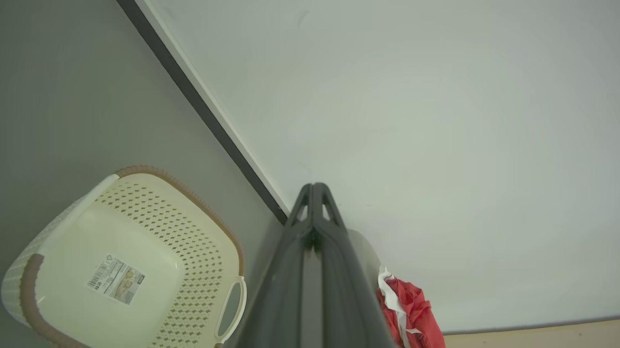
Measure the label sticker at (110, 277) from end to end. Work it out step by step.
Real size ≈ 7.6 cm
Edge pixels: (96, 269), (136, 291)
Size in pixels = sqrt((136 - 96)^2 + (291 - 269)^2) = 46 px
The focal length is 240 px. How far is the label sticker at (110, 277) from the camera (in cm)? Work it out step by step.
Distance from the camera = focal length * real size / size in pixels = 240 * 7.6 / 46 = 39.7 cm
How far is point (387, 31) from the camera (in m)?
0.46
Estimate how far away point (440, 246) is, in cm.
86.5
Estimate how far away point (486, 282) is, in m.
0.98
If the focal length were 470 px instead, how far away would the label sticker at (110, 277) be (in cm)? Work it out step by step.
Distance from the camera = focal length * real size / size in pixels = 470 * 7.6 / 46 = 77.7 cm
